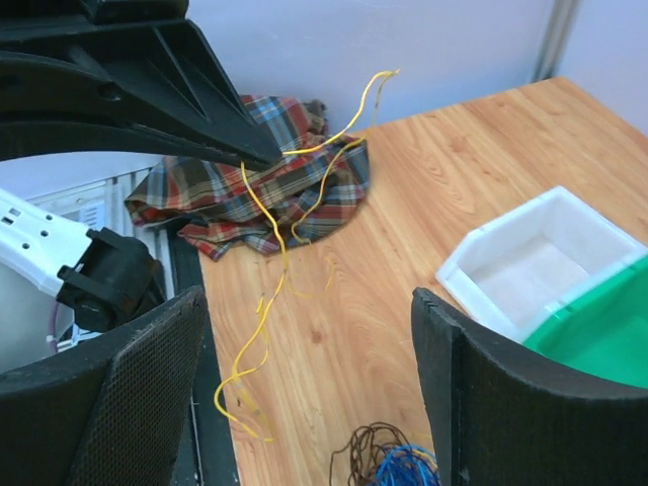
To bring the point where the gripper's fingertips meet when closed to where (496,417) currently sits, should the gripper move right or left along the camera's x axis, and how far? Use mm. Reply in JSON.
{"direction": "right", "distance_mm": 35}

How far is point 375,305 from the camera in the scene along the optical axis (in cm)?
52.6

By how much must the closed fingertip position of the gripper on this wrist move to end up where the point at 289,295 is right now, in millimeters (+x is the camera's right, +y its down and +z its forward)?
(-39, 47, 398)

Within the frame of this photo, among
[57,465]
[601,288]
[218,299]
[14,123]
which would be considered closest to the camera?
[57,465]

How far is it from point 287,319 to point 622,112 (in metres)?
0.641

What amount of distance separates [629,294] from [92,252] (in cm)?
55.0

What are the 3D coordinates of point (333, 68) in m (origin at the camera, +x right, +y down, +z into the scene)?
(0.016, -0.279, 0.693)

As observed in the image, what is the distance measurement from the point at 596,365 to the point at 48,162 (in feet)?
2.571

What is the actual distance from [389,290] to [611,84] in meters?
0.534

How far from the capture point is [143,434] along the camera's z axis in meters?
0.098

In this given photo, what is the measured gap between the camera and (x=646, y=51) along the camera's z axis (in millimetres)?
635

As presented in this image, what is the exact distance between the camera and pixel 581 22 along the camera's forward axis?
72.6 cm

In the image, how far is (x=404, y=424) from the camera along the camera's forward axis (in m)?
0.436

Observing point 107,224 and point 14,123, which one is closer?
point 14,123

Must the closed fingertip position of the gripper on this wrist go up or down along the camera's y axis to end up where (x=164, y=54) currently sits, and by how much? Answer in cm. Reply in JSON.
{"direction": "up", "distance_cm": 10.4}

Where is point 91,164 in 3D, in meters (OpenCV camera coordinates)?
(-0.370, -0.125, 0.691)

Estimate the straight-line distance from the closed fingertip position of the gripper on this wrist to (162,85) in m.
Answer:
0.122

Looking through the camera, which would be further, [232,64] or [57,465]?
[232,64]

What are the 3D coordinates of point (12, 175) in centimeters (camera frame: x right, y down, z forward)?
(-47.7, -10.3, 66.3)

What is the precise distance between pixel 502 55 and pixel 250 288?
0.612 meters

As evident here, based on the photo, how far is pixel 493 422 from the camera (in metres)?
0.078

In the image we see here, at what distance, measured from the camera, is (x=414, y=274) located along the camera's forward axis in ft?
1.798

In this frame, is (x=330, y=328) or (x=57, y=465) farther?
(x=330, y=328)

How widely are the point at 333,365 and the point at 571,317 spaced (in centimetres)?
24.5

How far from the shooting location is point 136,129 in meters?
0.191

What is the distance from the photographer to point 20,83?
0.153 metres

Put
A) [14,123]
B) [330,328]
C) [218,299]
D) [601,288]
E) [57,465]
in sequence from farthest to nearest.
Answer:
1. [218,299]
2. [330,328]
3. [601,288]
4. [14,123]
5. [57,465]
